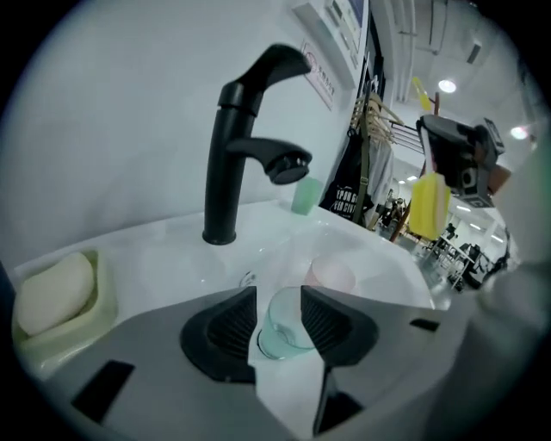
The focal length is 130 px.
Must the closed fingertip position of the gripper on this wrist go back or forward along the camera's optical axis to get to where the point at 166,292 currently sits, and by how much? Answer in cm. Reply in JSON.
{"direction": "back", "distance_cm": 2.3}

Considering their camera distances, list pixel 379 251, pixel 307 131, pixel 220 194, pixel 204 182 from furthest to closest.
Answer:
pixel 307 131 → pixel 379 251 → pixel 204 182 → pixel 220 194

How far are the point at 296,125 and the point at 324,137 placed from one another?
180 millimetres

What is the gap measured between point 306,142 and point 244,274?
0.405m

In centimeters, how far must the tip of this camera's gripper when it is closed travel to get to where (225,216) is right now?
9.4

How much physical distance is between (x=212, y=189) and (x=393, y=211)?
4191mm

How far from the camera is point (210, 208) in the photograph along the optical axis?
13.6 cm

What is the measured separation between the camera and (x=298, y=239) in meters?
0.237

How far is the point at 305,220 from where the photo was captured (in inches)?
11.97

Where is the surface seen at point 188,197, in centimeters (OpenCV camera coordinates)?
(-14.7, -3.9, 19.1)

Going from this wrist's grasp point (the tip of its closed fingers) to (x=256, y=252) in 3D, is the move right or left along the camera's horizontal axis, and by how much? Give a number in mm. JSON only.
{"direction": "left", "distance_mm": 34}

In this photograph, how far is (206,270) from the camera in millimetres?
122

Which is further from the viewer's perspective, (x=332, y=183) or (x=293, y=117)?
(x=332, y=183)

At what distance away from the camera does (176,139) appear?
141 mm

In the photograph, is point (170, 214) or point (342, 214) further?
point (342, 214)

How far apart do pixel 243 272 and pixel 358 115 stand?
810 mm

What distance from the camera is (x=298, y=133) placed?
325 mm

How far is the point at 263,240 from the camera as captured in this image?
0.196 m

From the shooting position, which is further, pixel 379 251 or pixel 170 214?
pixel 379 251

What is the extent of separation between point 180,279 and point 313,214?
1.082 ft

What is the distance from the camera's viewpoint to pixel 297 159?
0.073 m

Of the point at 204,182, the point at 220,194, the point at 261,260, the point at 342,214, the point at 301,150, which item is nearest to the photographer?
the point at 301,150

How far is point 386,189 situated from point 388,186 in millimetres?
38

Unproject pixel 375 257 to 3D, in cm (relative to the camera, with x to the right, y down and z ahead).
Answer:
(23.6, 8.7, 25.6)

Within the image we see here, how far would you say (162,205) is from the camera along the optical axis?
16.2 cm

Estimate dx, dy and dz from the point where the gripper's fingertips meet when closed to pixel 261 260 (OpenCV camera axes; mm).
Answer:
(-27, -1, 57)

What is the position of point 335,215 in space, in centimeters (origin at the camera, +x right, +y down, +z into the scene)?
(18.8, -1.7, 39.0)
